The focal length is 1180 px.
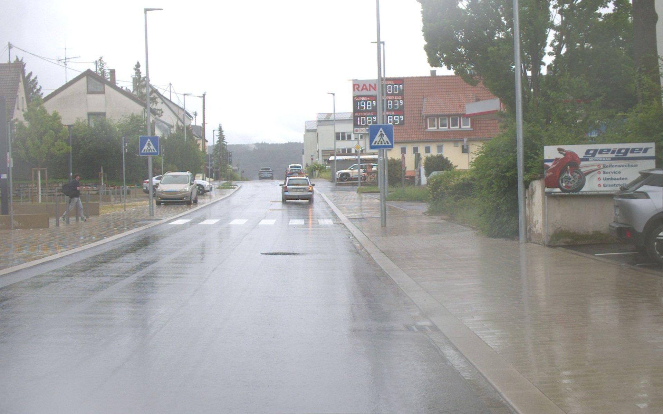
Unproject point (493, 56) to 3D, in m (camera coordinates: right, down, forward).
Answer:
(5.28, -4.67, 38.04)

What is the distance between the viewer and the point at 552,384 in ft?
29.0

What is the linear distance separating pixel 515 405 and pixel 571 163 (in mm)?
16163

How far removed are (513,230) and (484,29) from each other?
11427 millimetres

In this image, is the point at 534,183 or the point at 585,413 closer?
the point at 585,413

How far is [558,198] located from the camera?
78.8 feet

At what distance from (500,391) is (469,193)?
3410 centimetres

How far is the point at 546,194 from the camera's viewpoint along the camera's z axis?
24612 mm

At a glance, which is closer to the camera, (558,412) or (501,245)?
(558,412)

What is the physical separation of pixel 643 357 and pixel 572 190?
46.9ft

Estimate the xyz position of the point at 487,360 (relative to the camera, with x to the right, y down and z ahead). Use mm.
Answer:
(1352, 1338, 10140)

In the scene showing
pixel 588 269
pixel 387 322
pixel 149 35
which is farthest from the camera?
pixel 149 35

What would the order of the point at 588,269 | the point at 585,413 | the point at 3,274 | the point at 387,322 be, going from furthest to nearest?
the point at 387,322 → the point at 588,269 → the point at 3,274 → the point at 585,413

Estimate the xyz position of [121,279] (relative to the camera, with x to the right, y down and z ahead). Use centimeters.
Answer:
(-802, 292, 4556)

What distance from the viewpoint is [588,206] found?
78.5 feet

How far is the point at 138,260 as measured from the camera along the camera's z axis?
1798 inches

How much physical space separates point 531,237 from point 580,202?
160 centimetres

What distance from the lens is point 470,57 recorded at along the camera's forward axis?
1502 inches

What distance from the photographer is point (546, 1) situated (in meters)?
37.5

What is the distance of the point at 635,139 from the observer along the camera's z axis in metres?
24.5

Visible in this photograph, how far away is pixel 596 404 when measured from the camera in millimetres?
7926

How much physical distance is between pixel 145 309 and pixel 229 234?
4339 mm

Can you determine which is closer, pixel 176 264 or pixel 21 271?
pixel 21 271
